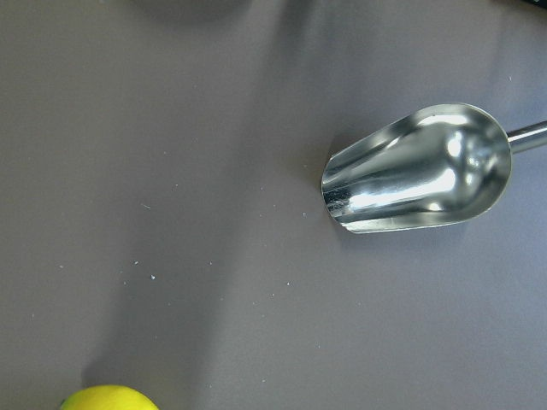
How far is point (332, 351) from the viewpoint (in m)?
0.344

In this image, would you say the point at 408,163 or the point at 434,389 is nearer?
the point at 408,163

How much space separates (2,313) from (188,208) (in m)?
0.183

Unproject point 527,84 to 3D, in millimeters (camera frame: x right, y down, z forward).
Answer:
(228, -107, 354)

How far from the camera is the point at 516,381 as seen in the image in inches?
13.65

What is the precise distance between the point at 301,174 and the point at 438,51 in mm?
165

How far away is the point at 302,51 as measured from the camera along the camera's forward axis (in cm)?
35.0

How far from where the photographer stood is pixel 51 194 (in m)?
0.343

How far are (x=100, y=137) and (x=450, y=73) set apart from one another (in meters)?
0.315

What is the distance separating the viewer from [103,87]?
0.346m

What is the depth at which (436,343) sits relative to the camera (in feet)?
1.135

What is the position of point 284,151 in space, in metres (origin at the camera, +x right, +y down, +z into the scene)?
(0.008, -0.046, 0.348)

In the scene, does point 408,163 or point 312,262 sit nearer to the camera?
point 408,163

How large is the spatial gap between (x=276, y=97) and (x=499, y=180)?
0.196 metres

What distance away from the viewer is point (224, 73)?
1.143 ft

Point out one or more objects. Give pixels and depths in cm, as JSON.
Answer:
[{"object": "metal scoop", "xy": [418, 171], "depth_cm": 31.9}]

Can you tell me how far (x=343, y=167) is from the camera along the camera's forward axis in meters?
0.331
